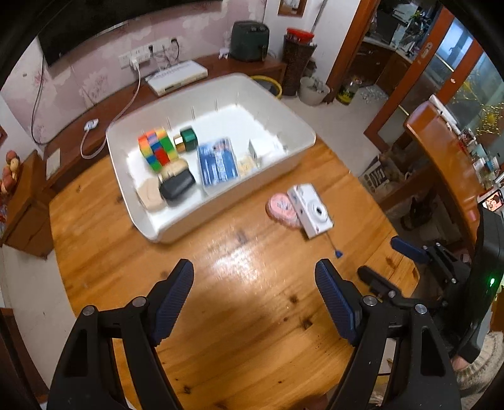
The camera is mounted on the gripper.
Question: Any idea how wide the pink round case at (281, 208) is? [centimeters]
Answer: 3.9 cm

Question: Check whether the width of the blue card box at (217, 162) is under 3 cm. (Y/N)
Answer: N

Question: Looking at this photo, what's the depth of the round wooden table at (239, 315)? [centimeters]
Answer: 24.9 cm

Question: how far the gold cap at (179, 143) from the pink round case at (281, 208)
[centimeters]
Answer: 21.0 cm

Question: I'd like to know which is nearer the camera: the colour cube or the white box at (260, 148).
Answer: The colour cube

